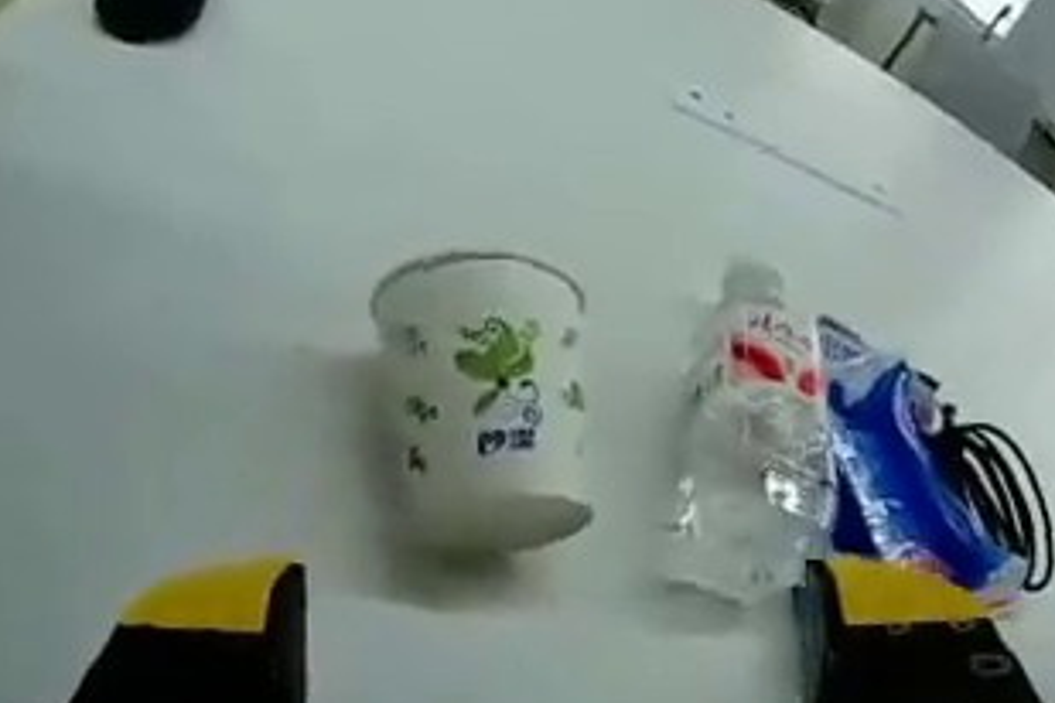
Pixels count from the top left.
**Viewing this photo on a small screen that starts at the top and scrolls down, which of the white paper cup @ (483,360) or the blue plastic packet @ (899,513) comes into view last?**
the blue plastic packet

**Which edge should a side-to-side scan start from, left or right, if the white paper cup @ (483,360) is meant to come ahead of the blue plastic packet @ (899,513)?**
left

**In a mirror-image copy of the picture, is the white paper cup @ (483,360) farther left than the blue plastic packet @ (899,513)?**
no

